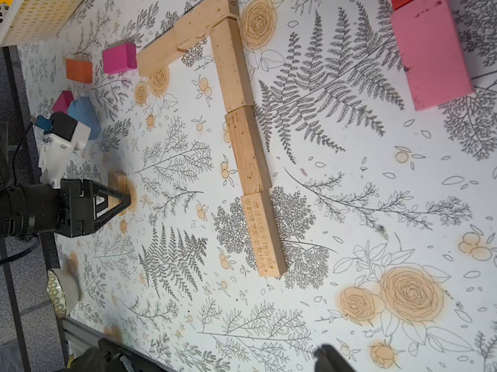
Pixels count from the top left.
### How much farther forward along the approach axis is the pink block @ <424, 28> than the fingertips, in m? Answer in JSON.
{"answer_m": 0.144}

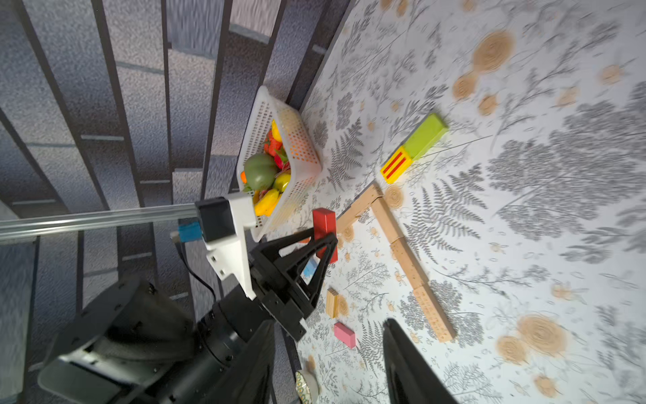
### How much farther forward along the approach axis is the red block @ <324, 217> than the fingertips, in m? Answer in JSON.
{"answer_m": 0.171}

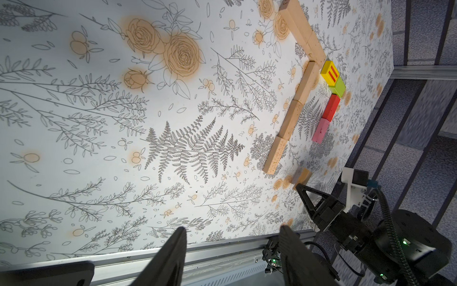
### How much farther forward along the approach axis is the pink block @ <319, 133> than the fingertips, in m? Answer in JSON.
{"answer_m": 0.317}

